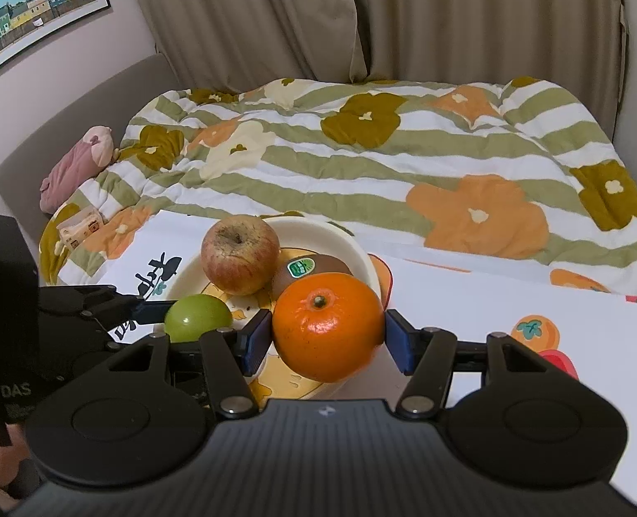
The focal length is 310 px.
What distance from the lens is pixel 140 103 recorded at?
3.795ft

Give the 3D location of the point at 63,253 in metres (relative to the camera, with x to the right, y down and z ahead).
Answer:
(-0.834, -0.005, 0.750)

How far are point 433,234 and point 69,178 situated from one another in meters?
1.189

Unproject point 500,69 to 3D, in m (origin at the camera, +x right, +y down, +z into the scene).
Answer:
(0.680, -0.699, 0.842)

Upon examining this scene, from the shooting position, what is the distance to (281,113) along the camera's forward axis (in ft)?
3.238

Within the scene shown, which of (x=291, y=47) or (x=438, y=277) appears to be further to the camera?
(x=291, y=47)

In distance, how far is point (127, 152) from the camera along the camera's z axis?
3.220 feet

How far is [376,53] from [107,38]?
1.323 metres

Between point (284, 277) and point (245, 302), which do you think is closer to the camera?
point (284, 277)

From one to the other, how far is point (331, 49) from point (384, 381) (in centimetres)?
112.2

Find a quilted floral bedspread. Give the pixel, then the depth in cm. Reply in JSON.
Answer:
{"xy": [403, 162], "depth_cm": 66.6}

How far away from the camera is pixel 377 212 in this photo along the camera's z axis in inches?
22.83

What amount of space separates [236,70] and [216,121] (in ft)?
1.309

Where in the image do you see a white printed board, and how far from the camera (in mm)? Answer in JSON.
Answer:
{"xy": [506, 319], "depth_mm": 215}

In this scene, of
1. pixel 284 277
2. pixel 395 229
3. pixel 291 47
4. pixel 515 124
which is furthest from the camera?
pixel 291 47

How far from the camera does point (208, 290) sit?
299mm

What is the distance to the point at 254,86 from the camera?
53.01 inches

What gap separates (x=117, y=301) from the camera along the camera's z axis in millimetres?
188

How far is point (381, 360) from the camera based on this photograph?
0.222 metres
